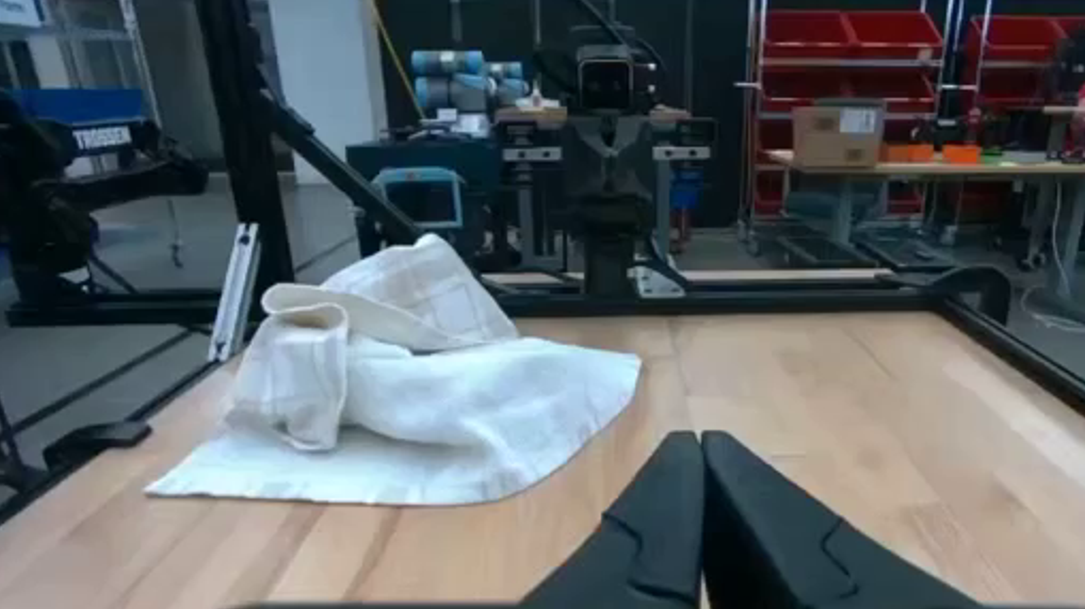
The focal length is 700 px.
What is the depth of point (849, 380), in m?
0.58
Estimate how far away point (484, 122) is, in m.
2.37
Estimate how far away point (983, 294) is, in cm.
76.0
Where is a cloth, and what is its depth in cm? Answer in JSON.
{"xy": [401, 407], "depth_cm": 45.8}
